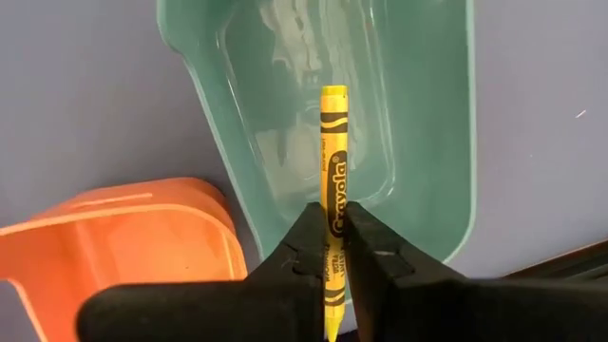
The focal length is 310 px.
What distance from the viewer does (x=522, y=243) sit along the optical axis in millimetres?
235

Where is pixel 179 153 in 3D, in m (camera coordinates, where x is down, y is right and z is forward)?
(-0.010, -0.066, 0.165)

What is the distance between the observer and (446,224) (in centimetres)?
15.2

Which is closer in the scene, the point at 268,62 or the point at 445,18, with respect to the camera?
the point at 445,18

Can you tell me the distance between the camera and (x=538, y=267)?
9.69 inches

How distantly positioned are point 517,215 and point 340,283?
7.49 inches

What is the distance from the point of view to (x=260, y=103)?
6.31 inches

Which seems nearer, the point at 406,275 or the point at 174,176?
the point at 406,275

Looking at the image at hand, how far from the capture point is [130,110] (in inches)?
6.02

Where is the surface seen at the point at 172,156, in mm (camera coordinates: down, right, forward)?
(-9, -70, 165)

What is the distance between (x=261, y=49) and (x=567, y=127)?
0.21m

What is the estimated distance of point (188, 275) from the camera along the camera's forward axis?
189 mm

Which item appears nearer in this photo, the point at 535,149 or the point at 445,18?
the point at 445,18

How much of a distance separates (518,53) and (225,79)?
0.554 ft

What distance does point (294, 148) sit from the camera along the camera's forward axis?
0.17 m

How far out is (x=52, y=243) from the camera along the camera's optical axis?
0.15m

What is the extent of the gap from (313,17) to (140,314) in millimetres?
148
